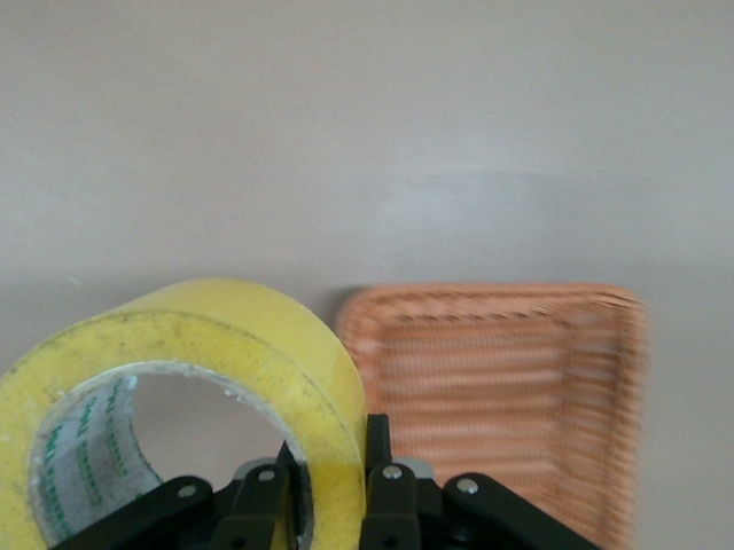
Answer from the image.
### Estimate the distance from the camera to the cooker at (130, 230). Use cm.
not in frame

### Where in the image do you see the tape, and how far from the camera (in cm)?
(229, 367), 10.9 cm

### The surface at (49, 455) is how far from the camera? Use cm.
11.5 cm

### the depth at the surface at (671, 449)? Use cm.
42.9 cm

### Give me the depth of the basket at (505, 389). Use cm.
39.9 cm

